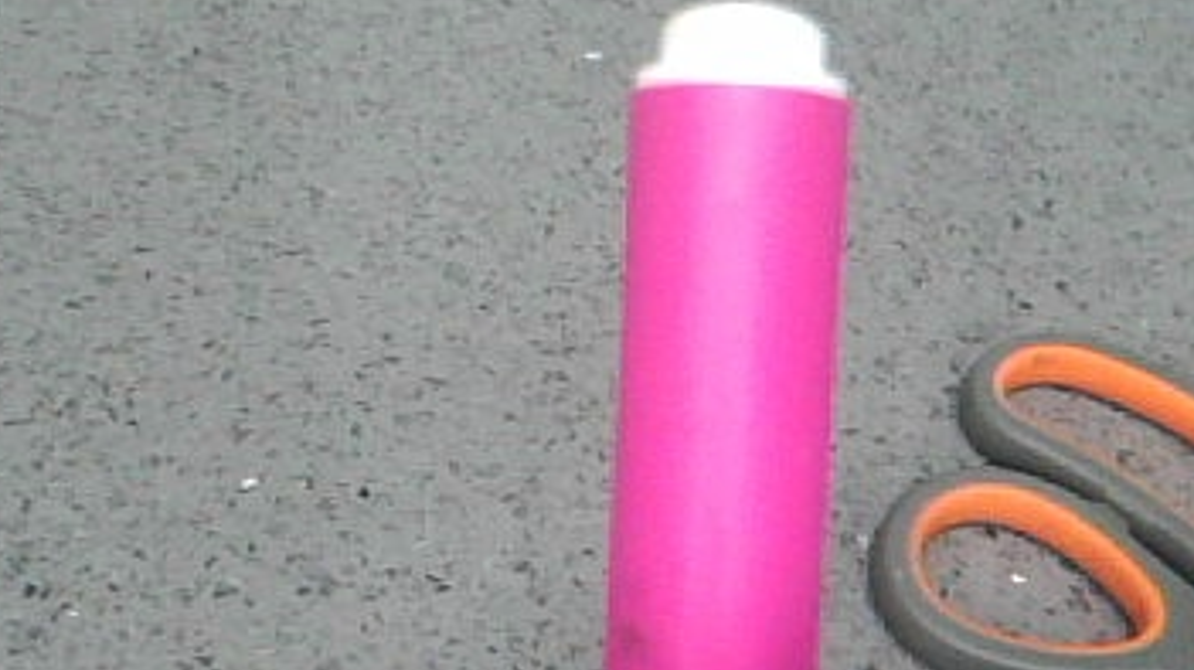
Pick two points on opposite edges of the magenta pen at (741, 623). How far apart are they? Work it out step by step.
Physical size ~ 1.3 cm
Opposite edges: (611, 617), (818, 628)
Size in the image = sqrt((818 - 611)**2 + (628 - 617)**2) = 207 px
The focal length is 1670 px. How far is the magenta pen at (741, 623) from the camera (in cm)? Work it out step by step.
Distance from the camera = focal length * physical size / size in the image = 1670 * 1.3 / 207 = 10.5 cm
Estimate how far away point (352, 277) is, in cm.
32.7
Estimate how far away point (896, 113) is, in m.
0.372
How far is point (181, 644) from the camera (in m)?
0.271
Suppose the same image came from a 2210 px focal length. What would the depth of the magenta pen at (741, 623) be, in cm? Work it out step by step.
Distance from the camera = focal length * physical size / size in the image = 2210 * 1.3 / 207 = 13.9 cm
